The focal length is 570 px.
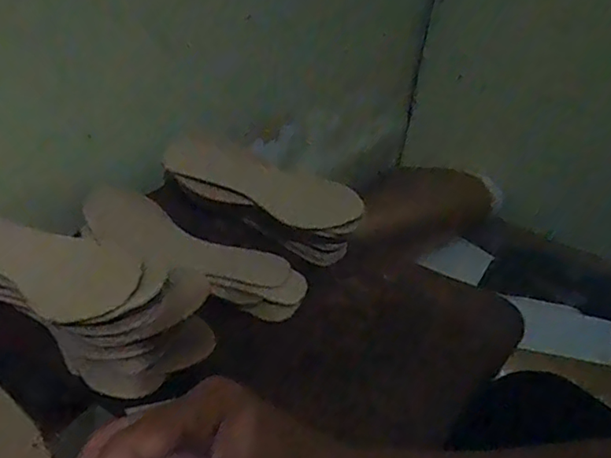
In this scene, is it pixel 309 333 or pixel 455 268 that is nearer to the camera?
pixel 309 333

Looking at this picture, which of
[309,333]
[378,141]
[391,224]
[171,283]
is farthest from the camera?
[391,224]

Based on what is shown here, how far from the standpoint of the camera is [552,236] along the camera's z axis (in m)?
1.235

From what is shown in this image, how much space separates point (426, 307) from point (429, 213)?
824mm

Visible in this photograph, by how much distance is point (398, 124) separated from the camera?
122.1 centimetres

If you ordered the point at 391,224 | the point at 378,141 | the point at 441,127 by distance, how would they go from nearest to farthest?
the point at 441,127, the point at 378,141, the point at 391,224

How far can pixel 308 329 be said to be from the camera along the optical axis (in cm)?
53.4

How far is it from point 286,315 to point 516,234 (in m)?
0.869

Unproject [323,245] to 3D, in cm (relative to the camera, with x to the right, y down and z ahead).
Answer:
(1.9, 1.8, 60.7)

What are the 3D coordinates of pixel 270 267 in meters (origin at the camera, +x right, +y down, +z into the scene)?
(-0.035, 0.039, 0.572)

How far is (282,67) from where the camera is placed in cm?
98.1

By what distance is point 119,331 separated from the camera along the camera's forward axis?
0.417 meters

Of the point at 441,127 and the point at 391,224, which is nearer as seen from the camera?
the point at 441,127

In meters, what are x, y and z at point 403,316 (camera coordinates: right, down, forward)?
(0.093, 0.083, 0.546)

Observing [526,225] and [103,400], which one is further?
[526,225]

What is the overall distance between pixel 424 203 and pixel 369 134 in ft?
0.704

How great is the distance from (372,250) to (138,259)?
24.3 cm

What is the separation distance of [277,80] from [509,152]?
47.0 cm

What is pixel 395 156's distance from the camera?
1.323 m

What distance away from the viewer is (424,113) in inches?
44.97

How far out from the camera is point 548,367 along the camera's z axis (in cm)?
85.8

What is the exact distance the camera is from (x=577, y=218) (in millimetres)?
1128

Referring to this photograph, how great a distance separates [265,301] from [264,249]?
7.1 cm
